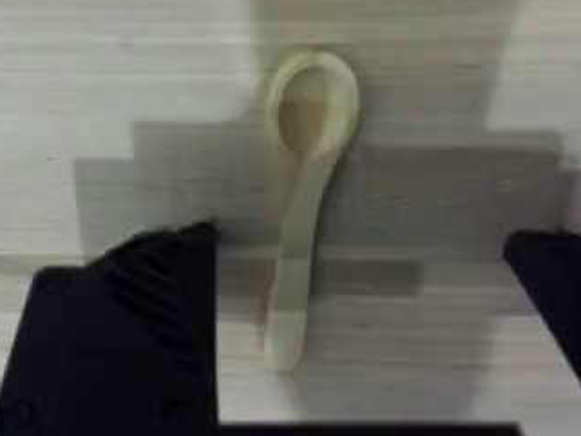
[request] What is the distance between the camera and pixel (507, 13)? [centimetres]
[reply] 17.9 centimetres
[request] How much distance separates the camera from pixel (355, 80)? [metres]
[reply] 0.184 metres
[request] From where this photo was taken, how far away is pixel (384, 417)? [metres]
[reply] 0.253 metres
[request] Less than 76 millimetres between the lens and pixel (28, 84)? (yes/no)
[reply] No
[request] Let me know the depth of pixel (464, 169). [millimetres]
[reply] 202 millimetres
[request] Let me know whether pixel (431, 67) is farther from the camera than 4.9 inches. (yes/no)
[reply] Yes
